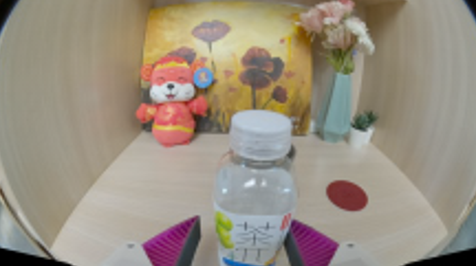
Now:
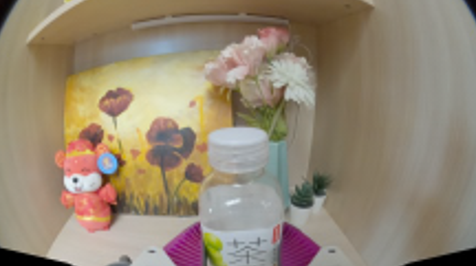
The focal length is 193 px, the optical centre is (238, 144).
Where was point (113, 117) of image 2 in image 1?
[208, 43]
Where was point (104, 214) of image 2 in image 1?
[190, 125]
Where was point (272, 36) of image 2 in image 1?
[348, 4]
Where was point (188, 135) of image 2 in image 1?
[278, 63]
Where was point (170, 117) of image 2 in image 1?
[264, 48]
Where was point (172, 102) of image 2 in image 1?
[266, 37]
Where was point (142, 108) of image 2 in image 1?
[238, 38]
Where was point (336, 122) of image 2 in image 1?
[381, 73]
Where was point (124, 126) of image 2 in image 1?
[219, 50]
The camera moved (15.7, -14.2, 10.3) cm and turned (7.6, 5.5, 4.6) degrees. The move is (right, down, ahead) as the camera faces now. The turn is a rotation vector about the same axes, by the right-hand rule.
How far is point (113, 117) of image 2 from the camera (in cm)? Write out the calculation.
In image 1: (208, 43)
Lens distortion: too large to triangulate
Depth ~ 39.7 cm
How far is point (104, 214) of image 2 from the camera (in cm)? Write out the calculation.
In image 1: (190, 125)
Lens distortion: too large to triangulate
Depth ~ 35.4 cm
